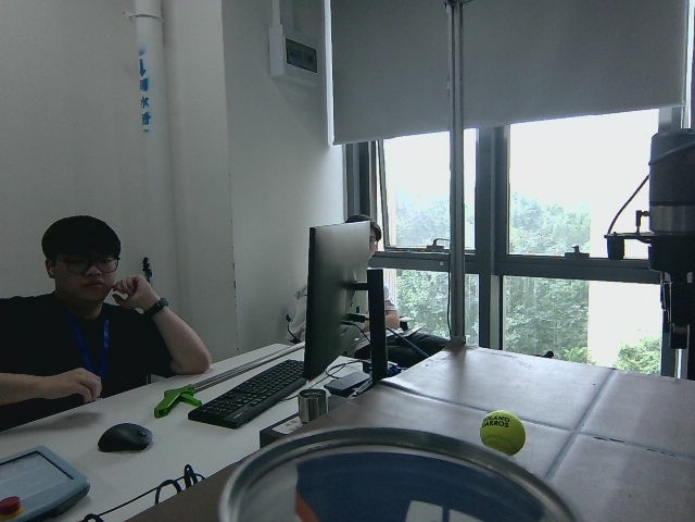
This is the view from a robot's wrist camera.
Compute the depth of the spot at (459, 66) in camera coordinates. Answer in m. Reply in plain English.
Looks like 1.39m.
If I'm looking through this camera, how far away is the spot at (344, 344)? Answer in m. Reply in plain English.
It's 1.24m away.
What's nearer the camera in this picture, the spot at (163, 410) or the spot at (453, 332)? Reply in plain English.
That's the spot at (163, 410).
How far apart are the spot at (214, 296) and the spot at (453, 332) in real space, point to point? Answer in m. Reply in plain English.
1.39m
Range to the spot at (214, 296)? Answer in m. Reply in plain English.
It's about 2.43m away.
